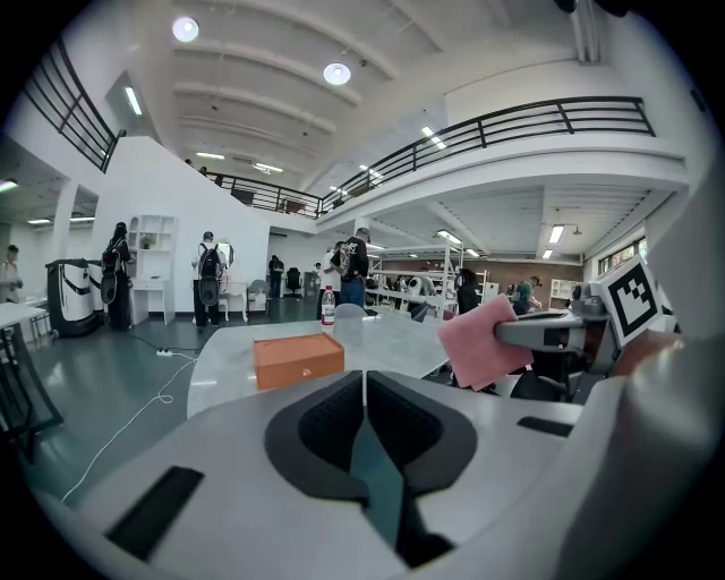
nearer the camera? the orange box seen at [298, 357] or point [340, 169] the orange box seen at [298, 357]
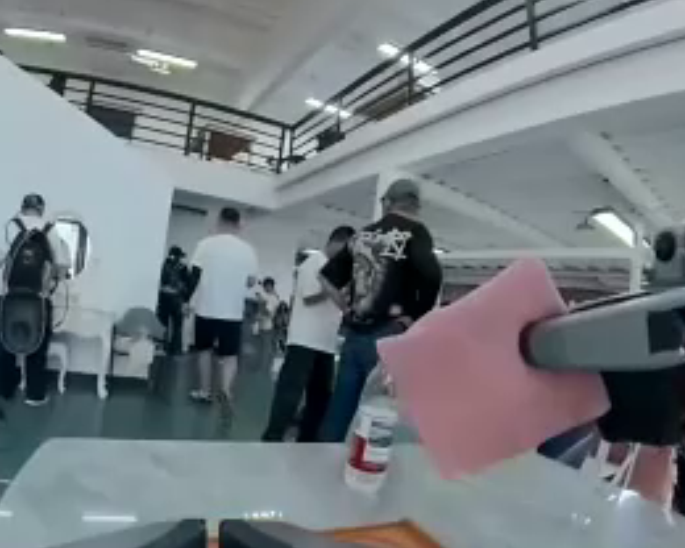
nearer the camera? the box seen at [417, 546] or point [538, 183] the box seen at [417, 546]
